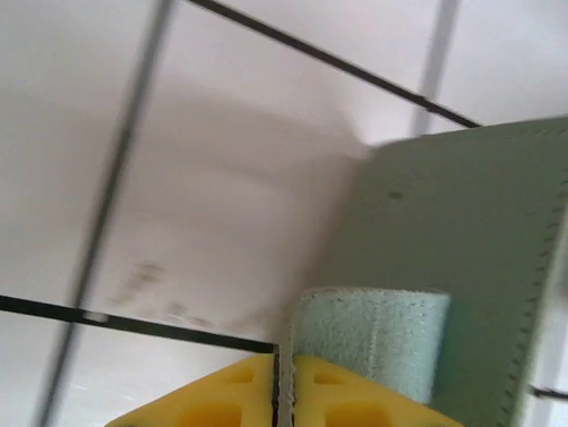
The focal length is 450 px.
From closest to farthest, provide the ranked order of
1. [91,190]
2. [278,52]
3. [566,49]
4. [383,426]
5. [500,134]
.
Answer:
[383,426] → [500,134] → [91,190] → [278,52] → [566,49]

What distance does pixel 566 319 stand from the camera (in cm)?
20.6

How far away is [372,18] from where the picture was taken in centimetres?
16.1

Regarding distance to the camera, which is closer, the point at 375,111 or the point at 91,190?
the point at 91,190

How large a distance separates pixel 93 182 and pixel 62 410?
65 millimetres

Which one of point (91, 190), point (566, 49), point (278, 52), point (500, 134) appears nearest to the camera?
point (500, 134)

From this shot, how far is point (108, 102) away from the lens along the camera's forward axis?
12.7 centimetres

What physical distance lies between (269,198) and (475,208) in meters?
0.067

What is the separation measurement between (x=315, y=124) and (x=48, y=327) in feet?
0.337

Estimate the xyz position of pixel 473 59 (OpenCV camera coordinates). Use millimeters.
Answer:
(76, -62, 180)

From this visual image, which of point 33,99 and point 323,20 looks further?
point 323,20

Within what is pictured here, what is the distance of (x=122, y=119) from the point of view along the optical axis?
0.128 metres

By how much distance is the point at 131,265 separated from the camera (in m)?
0.130

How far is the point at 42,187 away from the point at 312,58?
0.308 feet

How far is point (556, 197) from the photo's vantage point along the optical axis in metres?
0.086

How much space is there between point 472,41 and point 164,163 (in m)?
0.132

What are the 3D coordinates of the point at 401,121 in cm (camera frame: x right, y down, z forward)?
(4.3, -3.4, 16.7)

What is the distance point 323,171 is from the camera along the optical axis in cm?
15.4

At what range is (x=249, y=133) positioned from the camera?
0.144 meters

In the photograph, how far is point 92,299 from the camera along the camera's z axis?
0.126 meters

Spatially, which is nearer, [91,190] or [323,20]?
[91,190]

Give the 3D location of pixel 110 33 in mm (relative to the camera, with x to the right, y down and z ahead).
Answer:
(-50, -51, 126)

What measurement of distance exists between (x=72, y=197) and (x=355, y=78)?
0.331 feet
